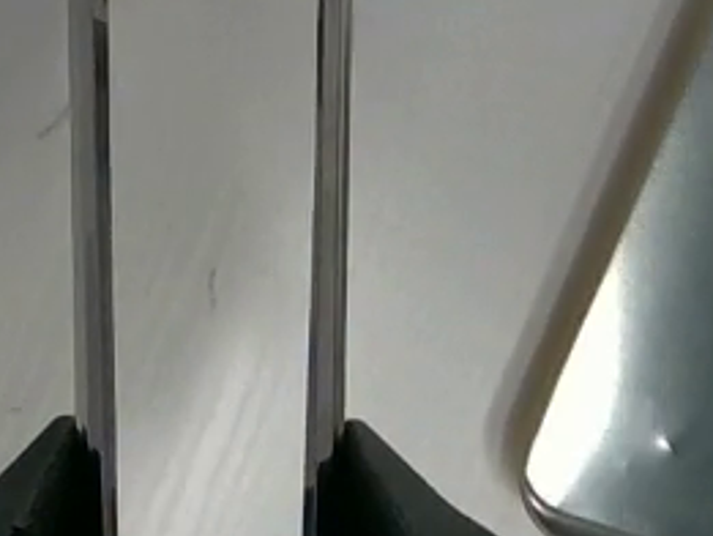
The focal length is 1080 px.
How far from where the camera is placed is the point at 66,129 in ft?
0.778

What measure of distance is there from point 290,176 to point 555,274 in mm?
68

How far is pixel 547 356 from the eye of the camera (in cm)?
26.6

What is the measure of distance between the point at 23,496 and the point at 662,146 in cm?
19.2

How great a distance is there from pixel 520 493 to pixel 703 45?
11.4cm

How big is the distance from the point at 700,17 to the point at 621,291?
65mm

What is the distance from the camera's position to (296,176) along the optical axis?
0.248m

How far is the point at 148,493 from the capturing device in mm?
256

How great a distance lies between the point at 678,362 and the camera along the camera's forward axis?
27.2 cm

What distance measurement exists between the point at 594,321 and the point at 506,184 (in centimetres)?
4.0

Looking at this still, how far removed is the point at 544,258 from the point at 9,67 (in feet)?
0.430

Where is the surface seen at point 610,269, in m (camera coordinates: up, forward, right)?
(-0.001, 0.265, 0.060)

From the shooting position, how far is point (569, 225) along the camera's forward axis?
10.26 inches

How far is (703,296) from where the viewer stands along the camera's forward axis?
270 millimetres

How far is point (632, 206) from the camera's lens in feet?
0.861

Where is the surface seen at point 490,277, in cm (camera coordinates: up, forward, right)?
(-0.3, 26.0, 3.1)

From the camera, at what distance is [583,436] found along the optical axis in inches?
10.68

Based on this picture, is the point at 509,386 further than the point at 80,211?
Yes

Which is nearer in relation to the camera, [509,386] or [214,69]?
[214,69]

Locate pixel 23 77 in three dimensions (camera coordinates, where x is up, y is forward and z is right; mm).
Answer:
(42, 234, -74)

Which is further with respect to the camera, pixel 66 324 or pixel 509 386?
pixel 509 386
